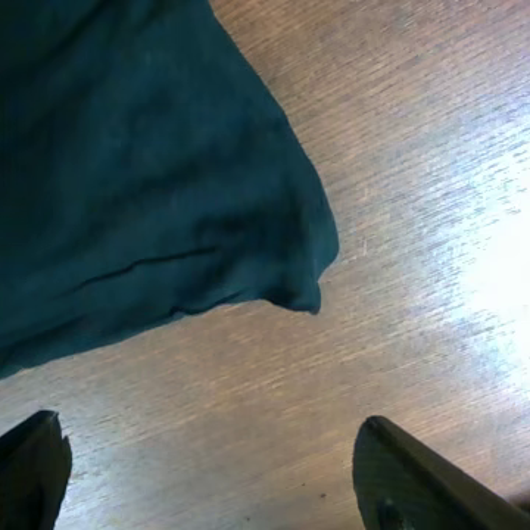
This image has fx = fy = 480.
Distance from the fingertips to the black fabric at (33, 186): 14.5 cm.
